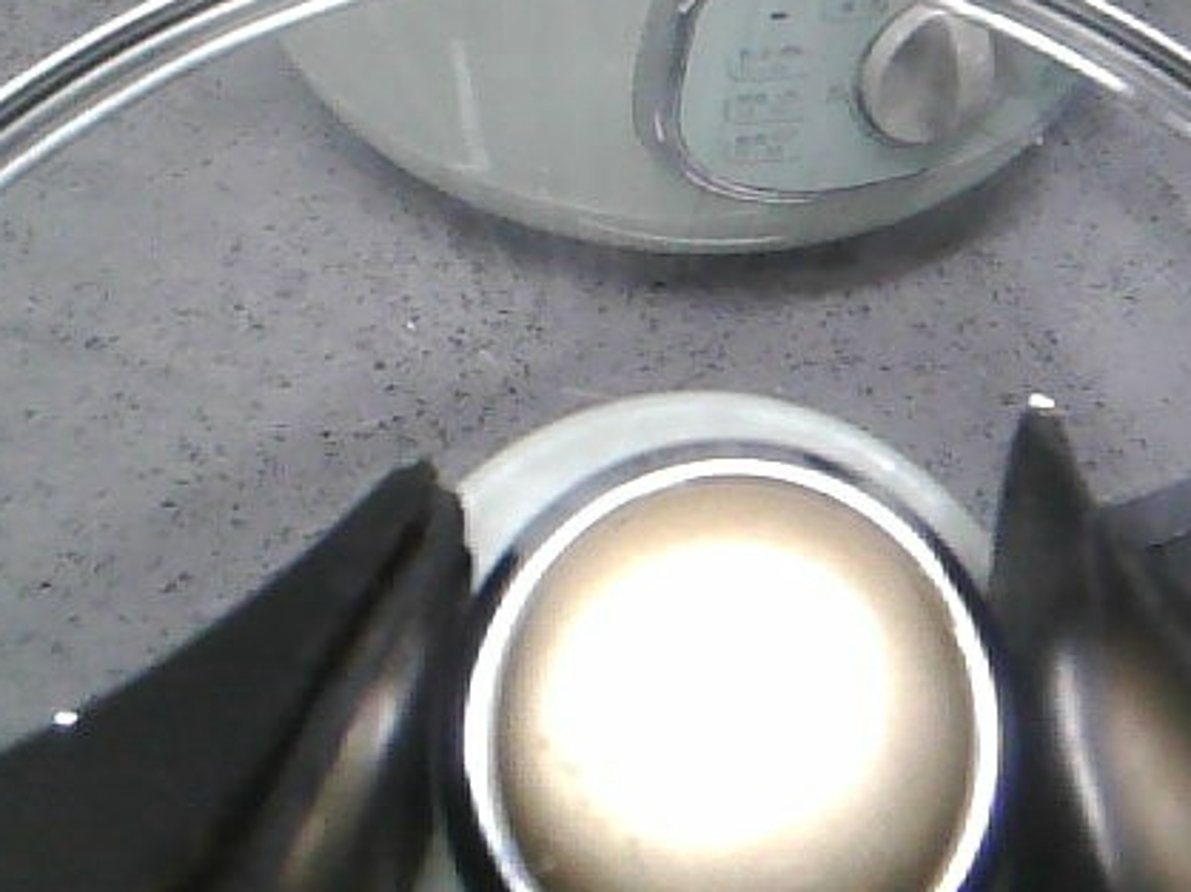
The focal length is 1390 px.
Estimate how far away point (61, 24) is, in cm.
41.2
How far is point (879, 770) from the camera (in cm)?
9.8
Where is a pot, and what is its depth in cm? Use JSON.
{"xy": [665, 121], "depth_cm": 30.3}
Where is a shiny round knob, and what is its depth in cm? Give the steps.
Position in the image: (730, 725)
Opposite edges: (465, 768), (988, 682)
Size in pixels = sqrt((988 - 465)^2 + (768 - 682)^2) = 530 px
Physical size ≈ 3.8 cm
Depth = focal length * physical size / size in pixels = 1390 * 3.8 / 530 = 10.0 cm
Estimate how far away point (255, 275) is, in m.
0.358
